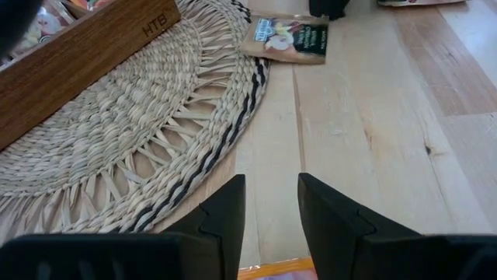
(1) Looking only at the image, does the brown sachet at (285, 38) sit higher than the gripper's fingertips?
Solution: Yes.
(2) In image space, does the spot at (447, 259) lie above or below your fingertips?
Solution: The spot at (447, 259) appears below the fingertips in the frame.
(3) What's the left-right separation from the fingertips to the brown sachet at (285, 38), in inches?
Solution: That's 0.9 in to the right.
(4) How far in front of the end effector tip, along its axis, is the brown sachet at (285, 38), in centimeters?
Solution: Close to 15.8 cm.
